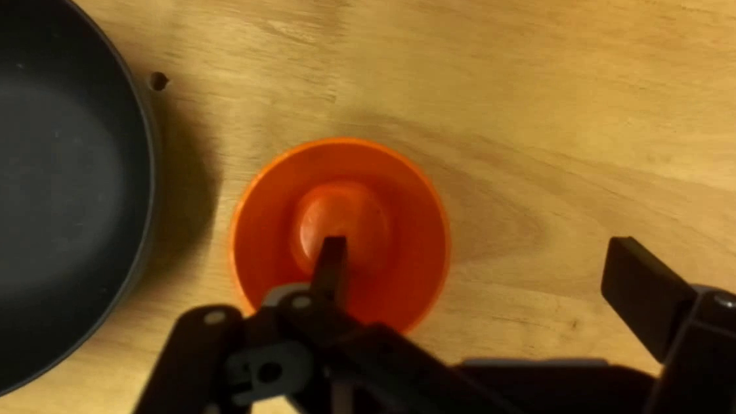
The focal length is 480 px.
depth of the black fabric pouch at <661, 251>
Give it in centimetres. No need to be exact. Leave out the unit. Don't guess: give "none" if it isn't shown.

none

Do you have the cup in sight? Yes or no?

yes

The surface at <561, 379> nearer to the lens than the surface at <218, 133>? Yes or no?

yes

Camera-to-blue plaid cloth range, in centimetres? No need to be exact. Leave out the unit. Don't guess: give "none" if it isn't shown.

none

In the actual world, the surface at <507, 240> is how far from the surface at <606, 134>, in centimetres? No need to be exact. Leave out the unit.

8

